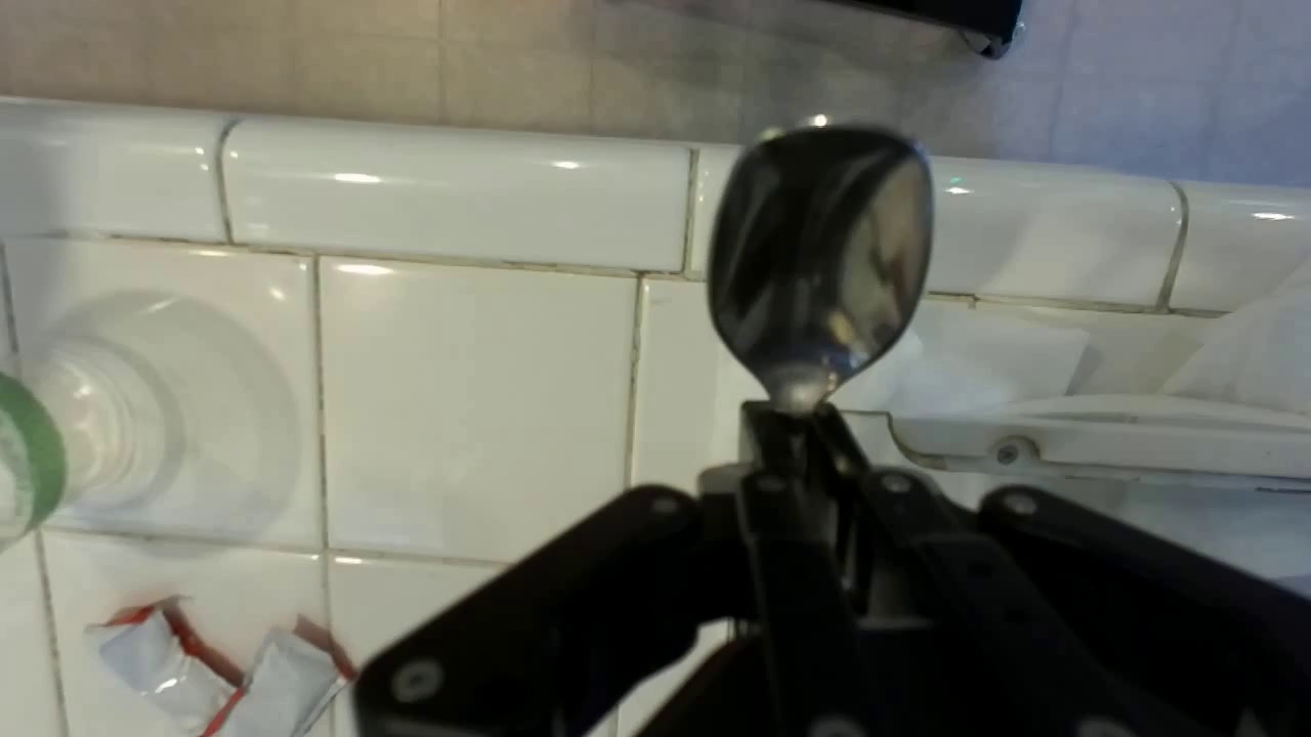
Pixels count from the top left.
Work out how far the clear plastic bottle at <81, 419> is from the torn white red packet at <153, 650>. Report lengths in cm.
9.0
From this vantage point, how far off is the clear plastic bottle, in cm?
27.3
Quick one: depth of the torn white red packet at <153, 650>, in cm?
28.3
